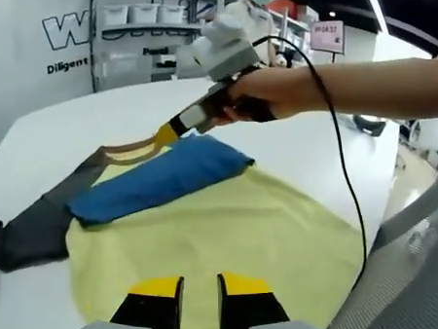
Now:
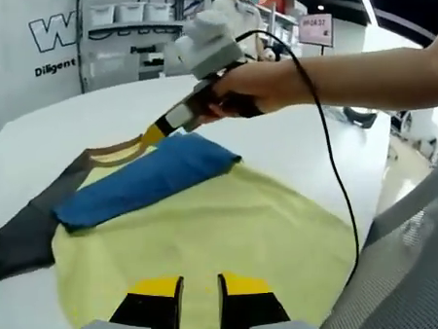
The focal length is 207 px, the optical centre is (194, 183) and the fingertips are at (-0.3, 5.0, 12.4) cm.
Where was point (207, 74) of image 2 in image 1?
[222, 77]
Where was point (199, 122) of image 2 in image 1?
[212, 124]
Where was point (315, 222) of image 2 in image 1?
[327, 226]
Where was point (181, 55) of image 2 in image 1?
[198, 57]
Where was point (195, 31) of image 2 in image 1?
[214, 33]
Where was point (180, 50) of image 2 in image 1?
[197, 51]
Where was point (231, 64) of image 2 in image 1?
[246, 68]
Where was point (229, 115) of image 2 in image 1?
[241, 119]
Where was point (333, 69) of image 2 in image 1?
[346, 77]
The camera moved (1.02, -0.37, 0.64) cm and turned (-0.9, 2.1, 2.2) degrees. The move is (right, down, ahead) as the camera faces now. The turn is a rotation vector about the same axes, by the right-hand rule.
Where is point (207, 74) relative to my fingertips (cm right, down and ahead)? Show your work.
Match in image 1: (222, 77)
Lens distortion: too large to triangulate
Estimated depth ≈ 21.8 cm
Right of the camera ≈ 1.5 cm
Down from the camera ≈ -12.7 cm
Offset = (right, down, depth) - fingertips = (1.5, -12.7, 21.8) - (-0.3, 5.0, 12.4) = (1.8, -17.7, 9.4) cm
Between the fingers? no
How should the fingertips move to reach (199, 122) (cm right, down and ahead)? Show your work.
Match in image 1: (212, 124)
Lens distortion: small
Without the rotation = (212, 124) rotated by (0.9, -2.1, -2.2) degrees = (202, 120)
Disparity in x = 202 - 199 = 3 px, too small to triangulate
Estimated depth ≈ 26.3 cm
Right of the camera ≈ 0.6 cm
Down from the camera ≈ -8.0 cm
Offset = (right, down, depth) - fingertips = (0.6, -8.0, 26.3) - (-0.3, 5.0, 12.4) = (0.9, -13.0, 13.9) cm
Between the fingers? no
